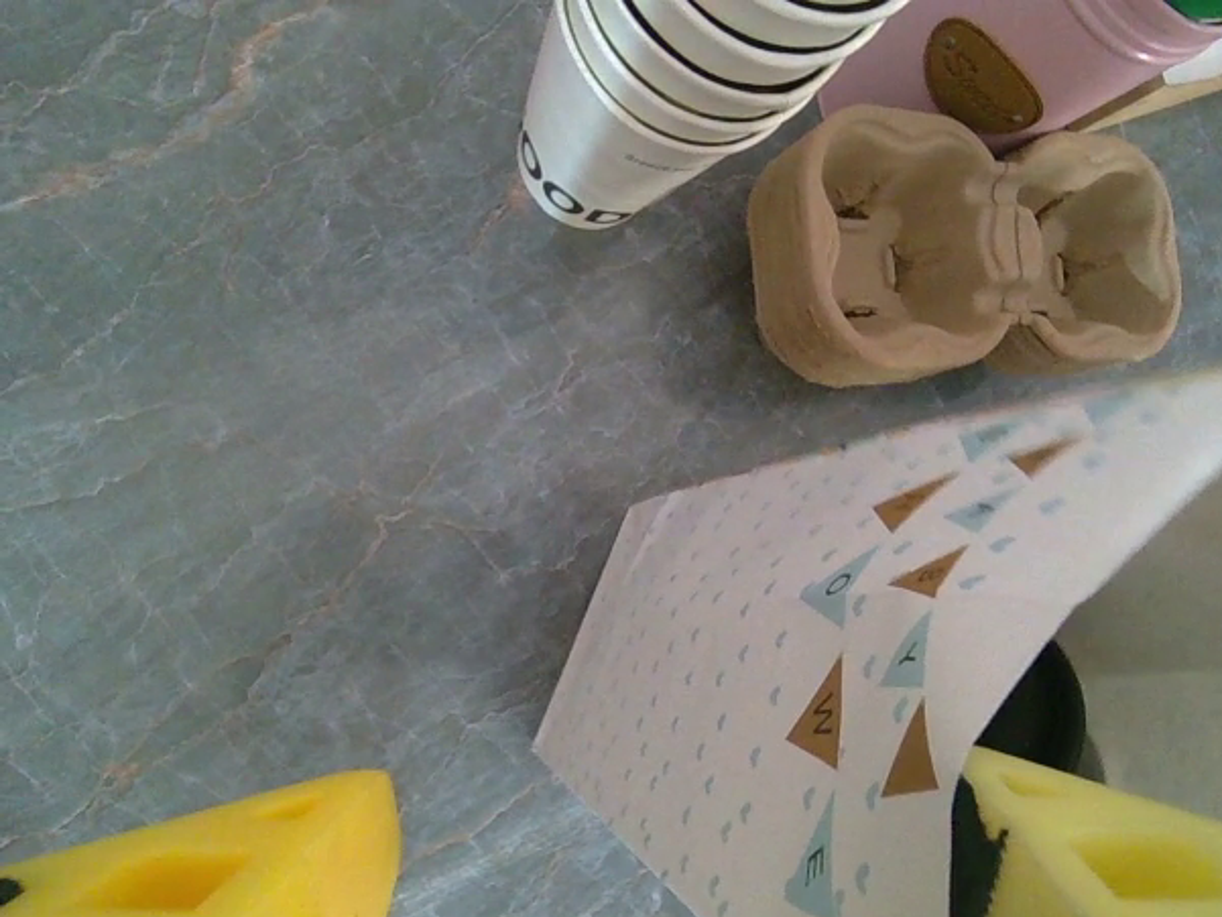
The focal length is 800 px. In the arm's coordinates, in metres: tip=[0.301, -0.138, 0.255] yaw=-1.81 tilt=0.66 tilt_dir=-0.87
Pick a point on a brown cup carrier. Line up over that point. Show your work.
Brown cup carrier: at (915, 255)
Spot straight below the gripper: (403, 619)
Gap right in the picture ≈ 0.216 m
Gap up in the picture ≈ 0.157 m
Picture right, in the arm's axes = (cos(yaw), sin(yaw)) = (cos(-1.81), sin(-1.81)) = (-0.237, -0.972)
Picture up, in the arm's axes = (-sin(yaw), cos(yaw)) = (0.972, -0.237)
Move = gap right × picture right + gap up × picture up = 0.216 × (-0.237, -0.972) + 0.157 × (0.972, -0.237) = (0.101, -0.247) m
Goal = tip + move = (0.301, -0.138) + (0.101, -0.247) = (0.402, -0.385) m
Length of the move = √(0.101² + (-0.247)²) = 0.267 m
Lined up to begin with (within 0.02 m)? 0.267 ≥ 0.02, so no
